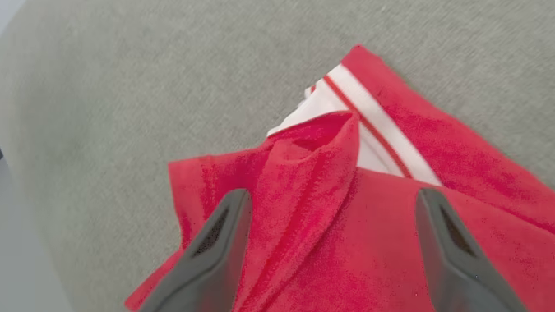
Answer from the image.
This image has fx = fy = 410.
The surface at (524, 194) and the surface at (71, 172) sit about 31.4 cm from each other.
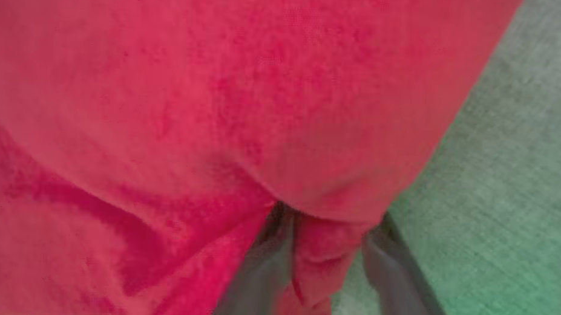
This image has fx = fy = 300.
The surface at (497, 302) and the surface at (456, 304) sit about 1.2 cm from each other.
